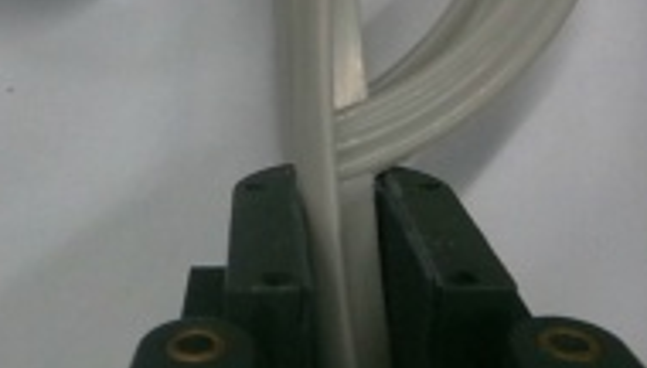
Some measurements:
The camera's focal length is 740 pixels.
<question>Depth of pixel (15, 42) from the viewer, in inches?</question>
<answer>4.6 inches.</answer>
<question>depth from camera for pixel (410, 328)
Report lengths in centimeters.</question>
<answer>7.9 centimeters.</answer>
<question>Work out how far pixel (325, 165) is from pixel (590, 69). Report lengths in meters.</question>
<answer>0.073 meters.</answer>
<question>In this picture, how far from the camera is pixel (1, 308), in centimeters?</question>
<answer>10.4 centimeters.</answer>
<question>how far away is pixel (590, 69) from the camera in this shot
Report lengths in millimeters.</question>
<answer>139 millimeters.</answer>
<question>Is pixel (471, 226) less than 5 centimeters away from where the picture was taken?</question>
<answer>No.</answer>
